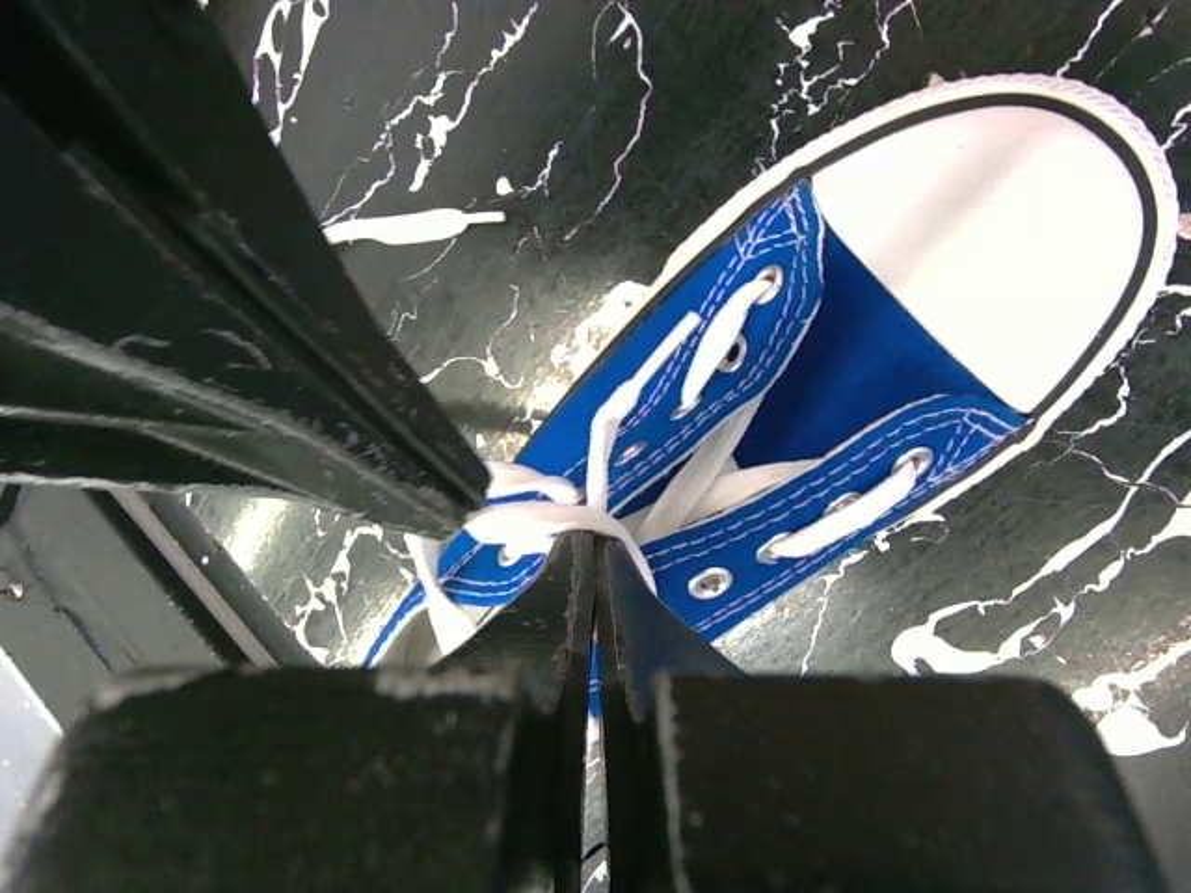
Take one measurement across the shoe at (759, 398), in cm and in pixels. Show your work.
Real span: about 8.4 cm
Opposite edges: (668, 262), (856, 543)
Apparent span = sqrt((856 - 668)^2 + (543 - 262)^2) = 338 px
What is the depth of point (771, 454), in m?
0.168
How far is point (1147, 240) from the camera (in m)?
0.139
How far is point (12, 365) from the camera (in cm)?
8.7
